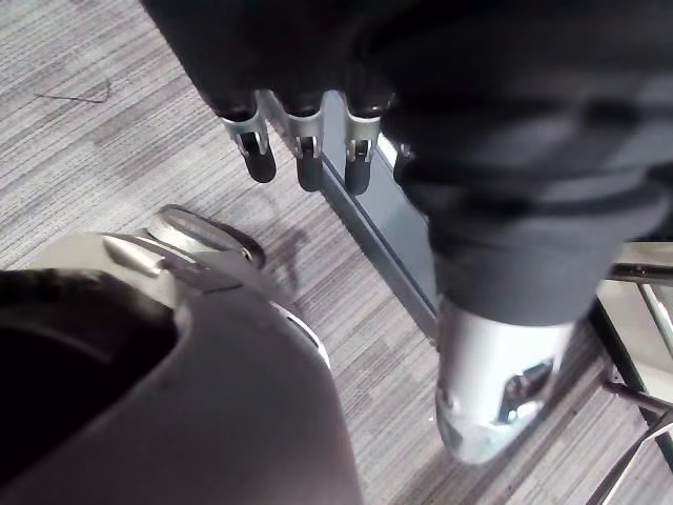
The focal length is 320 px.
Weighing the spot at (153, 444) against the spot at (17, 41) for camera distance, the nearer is the spot at (153, 444).
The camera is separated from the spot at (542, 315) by 7.9 centimetres.
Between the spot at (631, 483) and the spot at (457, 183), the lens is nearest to the spot at (457, 183).
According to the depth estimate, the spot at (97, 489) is 6.9 centimetres from the camera.
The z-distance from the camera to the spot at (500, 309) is 8.0 centimetres.
